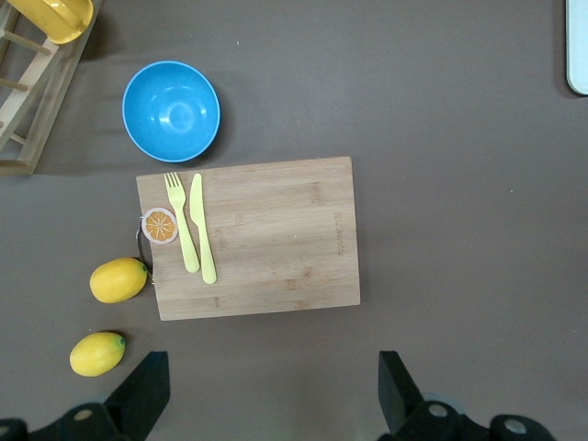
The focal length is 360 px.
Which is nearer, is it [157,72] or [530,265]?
[157,72]

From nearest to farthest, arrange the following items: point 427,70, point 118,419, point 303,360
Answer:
point 118,419 < point 427,70 < point 303,360

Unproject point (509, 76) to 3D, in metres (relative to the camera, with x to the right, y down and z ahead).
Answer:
(0.319, -0.222, 0.530)

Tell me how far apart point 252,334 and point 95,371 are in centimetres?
25.3

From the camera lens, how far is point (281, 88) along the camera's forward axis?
1.751 ft

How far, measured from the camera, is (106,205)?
22.20 inches

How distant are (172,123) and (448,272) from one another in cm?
49.6

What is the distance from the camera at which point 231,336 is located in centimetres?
60.1

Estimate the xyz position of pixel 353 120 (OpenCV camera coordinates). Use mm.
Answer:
(86, -158, 541)

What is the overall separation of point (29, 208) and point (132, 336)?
266mm

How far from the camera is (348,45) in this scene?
0.52 meters

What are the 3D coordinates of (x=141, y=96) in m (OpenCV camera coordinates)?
(-0.220, -0.182, 0.503)

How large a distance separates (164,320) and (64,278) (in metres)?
0.18

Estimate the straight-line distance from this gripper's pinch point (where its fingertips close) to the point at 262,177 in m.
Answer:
0.41

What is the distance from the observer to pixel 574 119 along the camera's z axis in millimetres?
540

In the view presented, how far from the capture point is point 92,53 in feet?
1.72

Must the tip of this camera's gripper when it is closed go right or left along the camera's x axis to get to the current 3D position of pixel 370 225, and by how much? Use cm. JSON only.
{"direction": "right", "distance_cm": 12.8}

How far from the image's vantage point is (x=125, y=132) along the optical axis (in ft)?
1.79

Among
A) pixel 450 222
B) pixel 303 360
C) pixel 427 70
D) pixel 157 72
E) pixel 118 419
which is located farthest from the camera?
pixel 303 360

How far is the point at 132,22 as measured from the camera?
0.52 m

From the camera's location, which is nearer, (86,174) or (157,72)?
(157,72)

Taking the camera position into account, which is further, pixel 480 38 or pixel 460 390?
pixel 460 390

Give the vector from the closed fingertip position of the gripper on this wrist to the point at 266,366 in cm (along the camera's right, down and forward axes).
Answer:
(-4.1, 18.1, 44.6)

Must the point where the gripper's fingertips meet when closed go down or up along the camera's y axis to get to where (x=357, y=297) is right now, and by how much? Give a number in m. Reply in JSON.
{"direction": "down", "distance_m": 0.055}

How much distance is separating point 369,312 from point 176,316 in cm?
31.9

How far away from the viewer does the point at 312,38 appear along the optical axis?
52.2 cm

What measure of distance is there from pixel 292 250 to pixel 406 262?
0.19 meters
